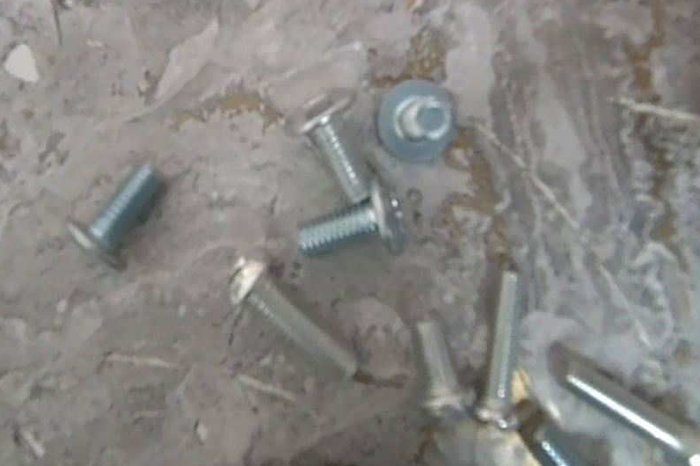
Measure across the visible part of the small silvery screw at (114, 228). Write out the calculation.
True size ≈ 1.4 cm
Edges: (87, 250), (162, 191)
Size in the image = sqrt((162 - 87)^2 + (250 - 191)^2) = 95 px
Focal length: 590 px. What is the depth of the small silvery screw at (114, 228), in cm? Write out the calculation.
Depth = focal length * true size / size in the image = 590 * 1.4 / 95 = 8.7 cm
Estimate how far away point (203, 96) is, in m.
0.091
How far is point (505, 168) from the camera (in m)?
0.089
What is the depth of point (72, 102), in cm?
9.2
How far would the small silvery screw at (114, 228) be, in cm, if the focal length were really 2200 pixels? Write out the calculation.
Depth = focal length * true size / size in the image = 2200 * 1.4 / 95 = 32.4 cm
